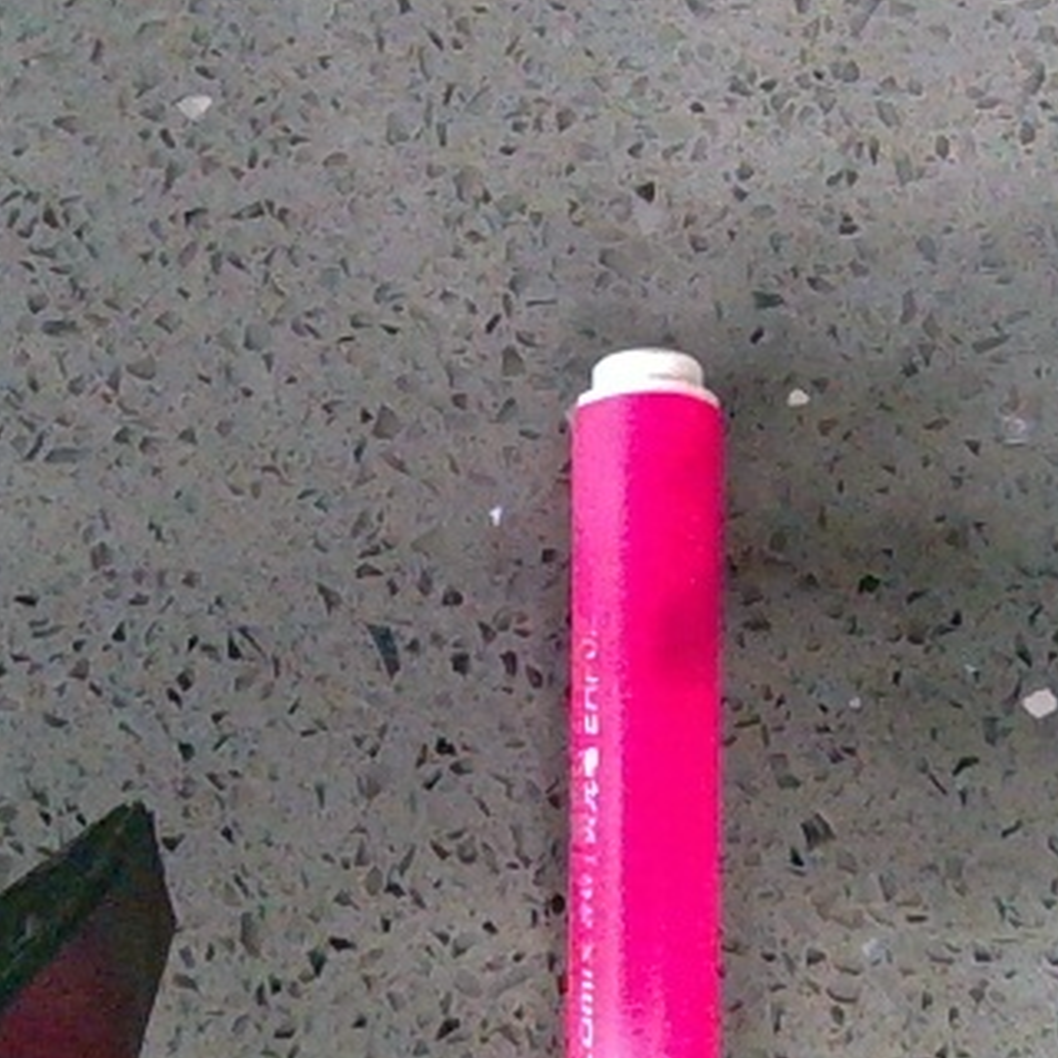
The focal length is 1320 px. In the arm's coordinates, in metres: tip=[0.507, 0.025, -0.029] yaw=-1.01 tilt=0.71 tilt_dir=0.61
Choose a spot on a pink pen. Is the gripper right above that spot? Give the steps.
Pink pen: at (649, 431)
Going straight down, the gripper lands at: (673, 840)
Offset right in the image ≈ -0.002 m
Offset up in the image ≈ 0.039 m
Image right, in the arm's axes = (cos(yaw), sin(yaw)) = (cos(-1.01), sin(-1.01)) = (0.532, -0.847)
Image up, in the arm's axes = (-sin(yaw), cos(yaw)) = (0.847, 0.532)
Move = offset right × image right + offset up × image up = -0.002 × (0.532, -0.847) + 0.039 × (0.847, 0.532) = (0.032, 0.022) m
Goal = tip + move = (0.507, 0.025) + (0.032, 0.022) = (0.539, 0.047) m
Length of the move = √(0.032² + 0.022²) = 0.039 m
Lined up (within 0.02 m)? 0.039 ≥ 0.02, so no
